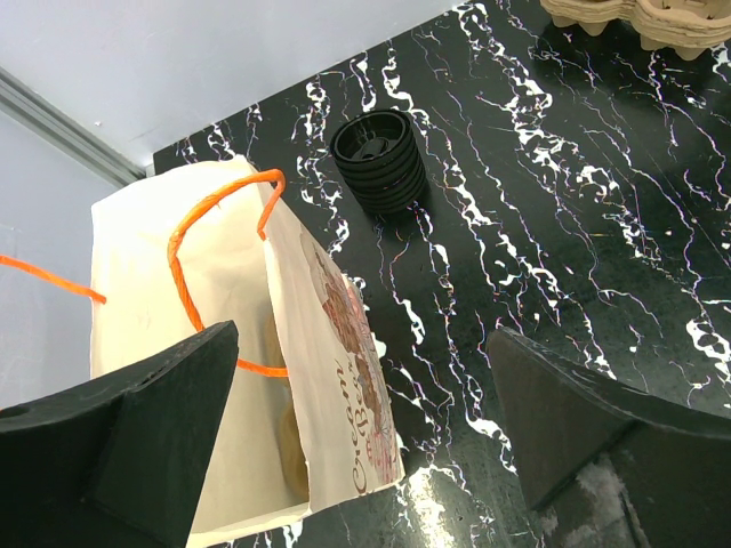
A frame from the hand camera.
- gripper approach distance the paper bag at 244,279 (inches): 7.7
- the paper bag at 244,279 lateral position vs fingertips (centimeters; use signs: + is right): -11.7
